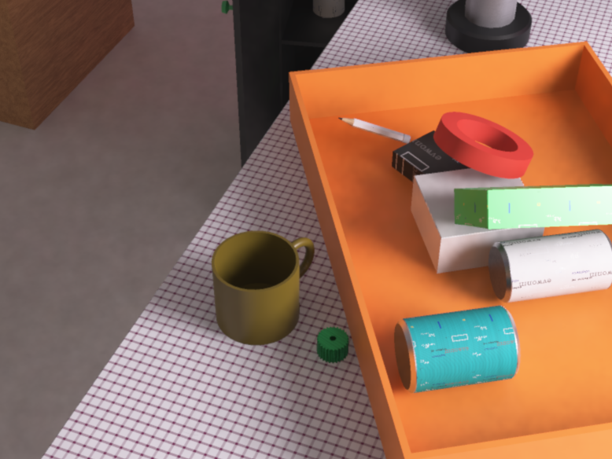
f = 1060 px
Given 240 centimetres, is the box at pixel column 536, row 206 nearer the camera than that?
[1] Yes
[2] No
1
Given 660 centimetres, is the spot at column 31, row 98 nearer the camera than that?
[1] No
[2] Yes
2
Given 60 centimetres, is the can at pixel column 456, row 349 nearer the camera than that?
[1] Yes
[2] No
2
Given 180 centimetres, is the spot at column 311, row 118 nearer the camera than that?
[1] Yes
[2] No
1
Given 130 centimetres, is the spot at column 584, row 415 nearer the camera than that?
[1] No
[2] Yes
2
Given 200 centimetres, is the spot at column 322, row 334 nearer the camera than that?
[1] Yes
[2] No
1
